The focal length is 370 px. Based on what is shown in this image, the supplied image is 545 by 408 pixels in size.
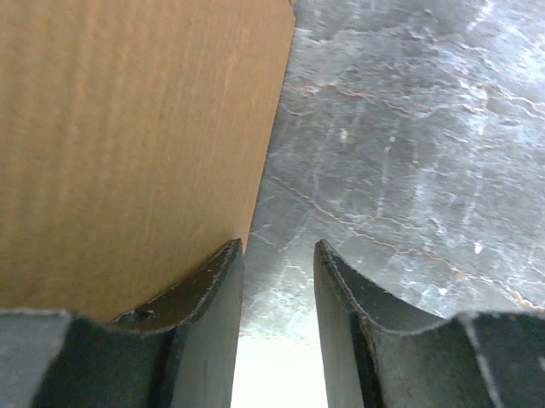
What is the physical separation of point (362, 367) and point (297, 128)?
12.2cm

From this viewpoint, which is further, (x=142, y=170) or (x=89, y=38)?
(x=142, y=170)

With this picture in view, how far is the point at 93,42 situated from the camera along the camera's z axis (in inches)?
2.47

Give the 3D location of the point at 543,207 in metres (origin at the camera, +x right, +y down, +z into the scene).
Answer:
(0.106, 0.001, 0.139)

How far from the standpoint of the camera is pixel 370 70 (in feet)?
0.499

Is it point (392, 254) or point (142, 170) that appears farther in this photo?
point (392, 254)

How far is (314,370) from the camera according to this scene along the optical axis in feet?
0.603

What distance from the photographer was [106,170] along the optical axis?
73 millimetres

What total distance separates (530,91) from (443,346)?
137mm

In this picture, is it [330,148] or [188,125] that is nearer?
[188,125]

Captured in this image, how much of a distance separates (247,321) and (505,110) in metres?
0.151

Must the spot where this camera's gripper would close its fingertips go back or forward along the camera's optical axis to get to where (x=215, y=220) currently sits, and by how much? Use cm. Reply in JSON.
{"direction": "back", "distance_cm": 2.1}

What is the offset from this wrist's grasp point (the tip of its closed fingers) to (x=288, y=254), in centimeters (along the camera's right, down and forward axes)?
(0.5, 0.7, 2.9)

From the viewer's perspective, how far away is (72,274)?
70mm

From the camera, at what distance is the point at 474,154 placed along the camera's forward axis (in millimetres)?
144

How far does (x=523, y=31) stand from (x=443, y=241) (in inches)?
3.34

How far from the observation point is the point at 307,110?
164 mm

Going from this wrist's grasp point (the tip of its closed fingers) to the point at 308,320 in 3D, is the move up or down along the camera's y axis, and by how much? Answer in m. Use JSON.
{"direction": "down", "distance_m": 0.040}

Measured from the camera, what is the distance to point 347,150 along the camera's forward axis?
16.1cm

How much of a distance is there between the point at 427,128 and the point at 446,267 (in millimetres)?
59

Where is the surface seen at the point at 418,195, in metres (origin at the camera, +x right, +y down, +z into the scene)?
(0.062, -0.003, 0.154)

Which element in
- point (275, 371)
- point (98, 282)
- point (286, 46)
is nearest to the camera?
point (98, 282)

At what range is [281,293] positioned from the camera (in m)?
0.183

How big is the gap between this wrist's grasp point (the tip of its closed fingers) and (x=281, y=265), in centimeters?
3.4

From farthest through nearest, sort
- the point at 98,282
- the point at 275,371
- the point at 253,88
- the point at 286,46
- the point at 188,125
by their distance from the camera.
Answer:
the point at 275,371, the point at 286,46, the point at 253,88, the point at 188,125, the point at 98,282

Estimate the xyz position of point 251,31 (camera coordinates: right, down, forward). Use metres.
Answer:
(-0.007, -0.057, 0.121)

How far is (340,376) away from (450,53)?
0.127m
